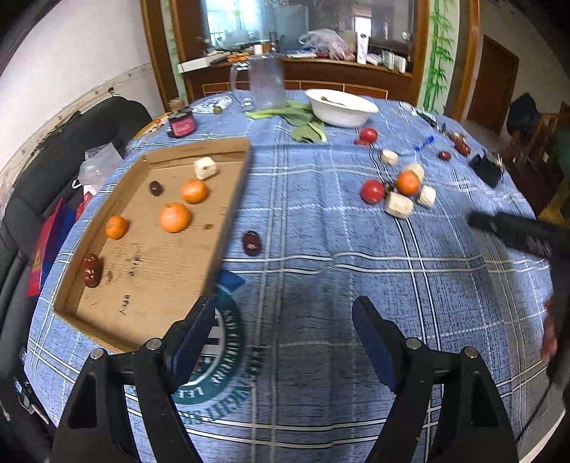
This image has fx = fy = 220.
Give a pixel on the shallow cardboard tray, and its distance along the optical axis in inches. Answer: (228, 214), 8 inches
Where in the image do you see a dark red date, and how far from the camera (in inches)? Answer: (251, 243), 8 inches
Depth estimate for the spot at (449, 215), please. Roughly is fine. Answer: about 9 inches
